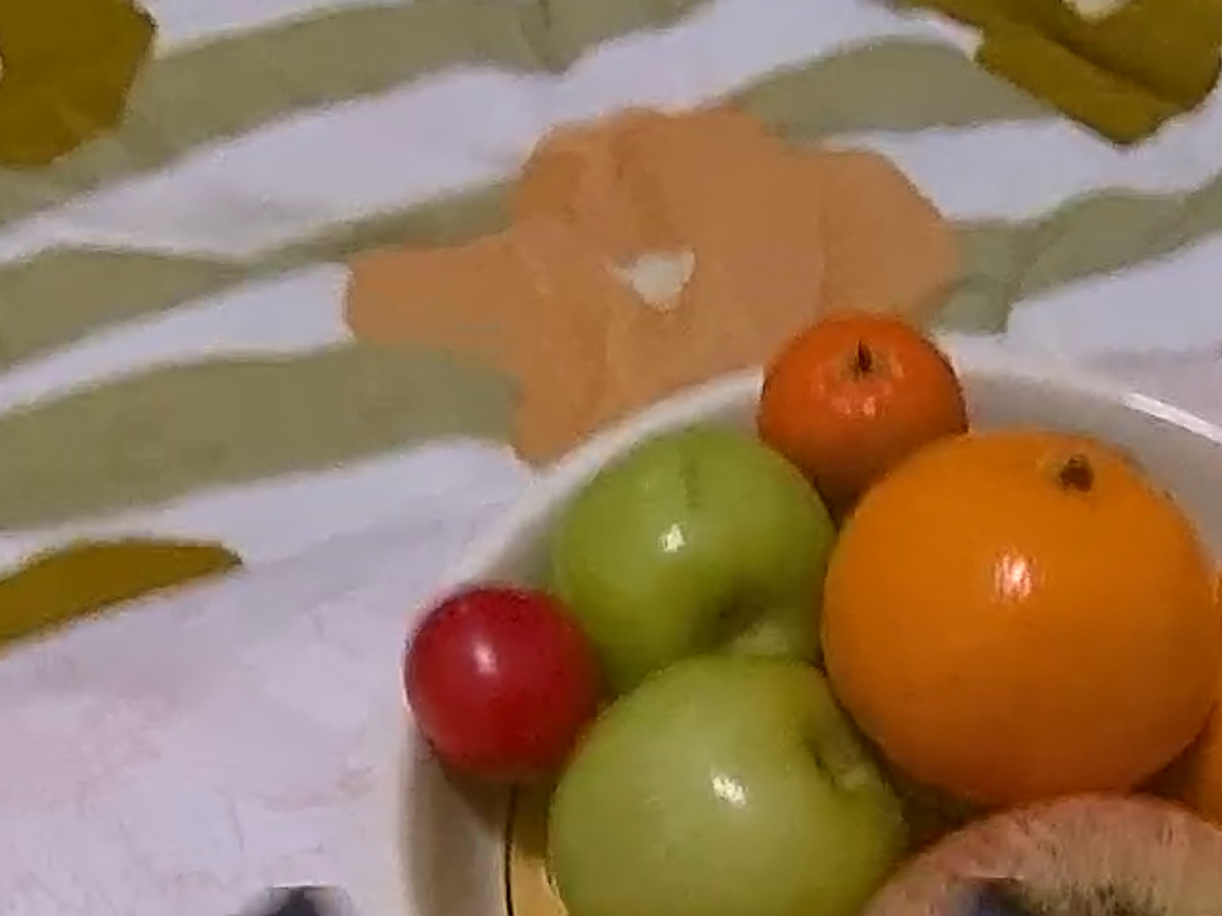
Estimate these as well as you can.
Robot gripper fingers open to 70 millimetres: is the red fruit located at (496, 664) too wide to fit between them? Answer yes or no. no
Which direction, right or left, would a robot push the red fruit located at (496, 664) to get it to the large orange located at (1016, 603)? right
Is the pale pink floral cloth located at (167, 725) to the left or right of the large orange located at (1016, 603) in the image? left
